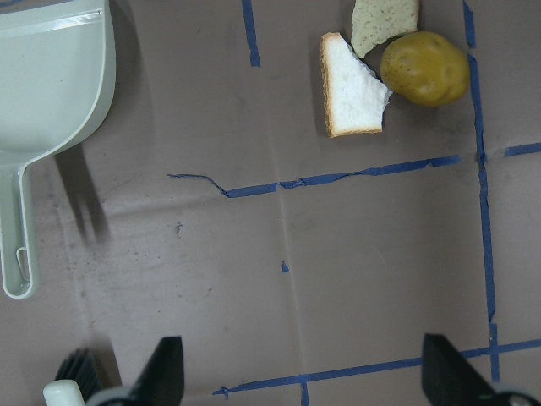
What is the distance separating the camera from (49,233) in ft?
1.502

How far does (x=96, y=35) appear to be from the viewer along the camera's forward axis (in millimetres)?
426

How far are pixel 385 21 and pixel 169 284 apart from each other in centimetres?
37.8

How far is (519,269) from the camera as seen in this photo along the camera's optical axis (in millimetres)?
464

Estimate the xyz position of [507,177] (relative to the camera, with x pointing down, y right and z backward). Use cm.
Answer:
(-3.0, 27.0, -44.9)

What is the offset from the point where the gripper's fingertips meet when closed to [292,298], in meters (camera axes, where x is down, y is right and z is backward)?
(0.056, 0.012, -0.308)

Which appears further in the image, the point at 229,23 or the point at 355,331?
the point at 355,331

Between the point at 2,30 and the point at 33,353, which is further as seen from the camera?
the point at 33,353

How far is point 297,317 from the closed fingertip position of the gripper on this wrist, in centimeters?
32.2

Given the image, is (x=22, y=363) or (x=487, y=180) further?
(x=22, y=363)

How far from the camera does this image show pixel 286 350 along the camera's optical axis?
0.478m

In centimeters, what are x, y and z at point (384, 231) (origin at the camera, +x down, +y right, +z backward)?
(3.3, 13.0, -45.8)

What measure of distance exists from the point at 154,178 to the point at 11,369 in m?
0.301

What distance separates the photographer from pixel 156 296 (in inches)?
18.44

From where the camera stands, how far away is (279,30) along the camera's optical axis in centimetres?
42.8

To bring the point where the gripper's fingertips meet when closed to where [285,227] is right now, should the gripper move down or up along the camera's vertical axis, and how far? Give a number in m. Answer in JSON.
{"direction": "up", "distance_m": 0.030}

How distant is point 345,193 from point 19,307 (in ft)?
1.348

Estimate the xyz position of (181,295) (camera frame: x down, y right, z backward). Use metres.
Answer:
(0.110, -0.108, -0.468)

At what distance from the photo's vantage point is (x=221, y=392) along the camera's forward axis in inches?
19.10

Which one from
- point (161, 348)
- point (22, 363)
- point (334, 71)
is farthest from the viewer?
point (22, 363)

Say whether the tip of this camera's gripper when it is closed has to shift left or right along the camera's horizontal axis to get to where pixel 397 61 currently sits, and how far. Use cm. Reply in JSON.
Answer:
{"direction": "right", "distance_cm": 11.2}

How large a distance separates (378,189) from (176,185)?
0.760 feet

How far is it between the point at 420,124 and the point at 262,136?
178 mm

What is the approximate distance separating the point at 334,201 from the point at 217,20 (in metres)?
0.237

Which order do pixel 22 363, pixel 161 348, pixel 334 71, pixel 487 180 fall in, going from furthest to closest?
1. pixel 22 363
2. pixel 487 180
3. pixel 334 71
4. pixel 161 348

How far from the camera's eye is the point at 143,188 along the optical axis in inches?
17.75

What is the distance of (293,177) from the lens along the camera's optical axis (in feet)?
1.474
